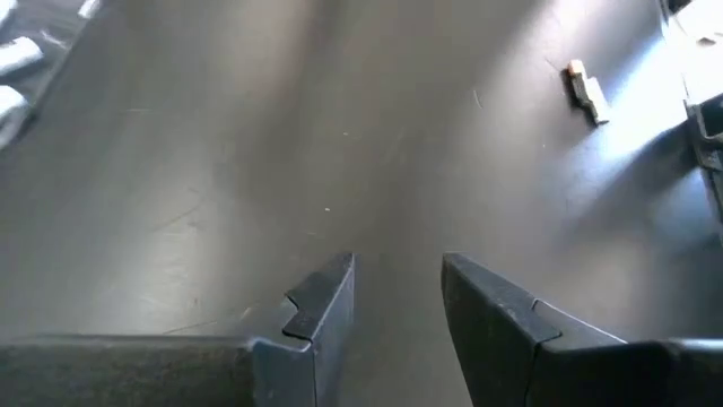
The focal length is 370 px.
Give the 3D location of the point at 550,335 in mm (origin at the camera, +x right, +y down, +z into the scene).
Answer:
(31, 21, 60)

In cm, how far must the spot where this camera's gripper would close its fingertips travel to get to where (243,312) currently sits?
10.4

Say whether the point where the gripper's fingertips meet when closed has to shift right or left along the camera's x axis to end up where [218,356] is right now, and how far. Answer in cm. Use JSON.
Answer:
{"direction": "left", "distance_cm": 2.4}

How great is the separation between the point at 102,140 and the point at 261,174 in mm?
82

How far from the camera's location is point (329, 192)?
0.22m

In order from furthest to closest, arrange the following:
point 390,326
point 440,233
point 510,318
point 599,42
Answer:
point 599,42 → point 440,233 → point 390,326 → point 510,318

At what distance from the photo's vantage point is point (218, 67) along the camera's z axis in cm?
22.4

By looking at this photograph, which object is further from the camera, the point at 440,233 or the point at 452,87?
the point at 452,87

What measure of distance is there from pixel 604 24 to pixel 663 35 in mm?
90

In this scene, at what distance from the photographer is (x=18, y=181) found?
17.1 cm

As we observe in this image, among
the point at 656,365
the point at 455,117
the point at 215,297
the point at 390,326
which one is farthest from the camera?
the point at 455,117

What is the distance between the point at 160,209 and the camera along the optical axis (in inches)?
7.28

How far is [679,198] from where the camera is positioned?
0.31 meters

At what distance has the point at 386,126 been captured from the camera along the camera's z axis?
9.64 inches

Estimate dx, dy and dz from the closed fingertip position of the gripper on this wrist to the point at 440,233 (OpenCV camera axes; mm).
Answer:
(37, -2, 119)

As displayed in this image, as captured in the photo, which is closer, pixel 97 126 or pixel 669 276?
pixel 97 126

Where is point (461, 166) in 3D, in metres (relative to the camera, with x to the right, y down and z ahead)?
(0.067, -0.027, 0.252)

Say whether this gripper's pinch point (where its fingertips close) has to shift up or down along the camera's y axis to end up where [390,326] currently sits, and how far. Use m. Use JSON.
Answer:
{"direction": "down", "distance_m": 0.046}

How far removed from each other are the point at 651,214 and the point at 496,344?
0.30m

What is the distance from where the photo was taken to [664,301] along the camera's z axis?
263 mm

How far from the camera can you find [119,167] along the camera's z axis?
186 mm

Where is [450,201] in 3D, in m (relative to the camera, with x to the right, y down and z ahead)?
(0.056, -0.003, 0.239)

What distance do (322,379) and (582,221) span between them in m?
0.26

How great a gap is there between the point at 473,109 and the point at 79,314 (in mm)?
267

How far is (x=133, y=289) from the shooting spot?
0.17 m

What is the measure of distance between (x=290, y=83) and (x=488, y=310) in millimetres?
203

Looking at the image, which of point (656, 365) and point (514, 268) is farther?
point (514, 268)
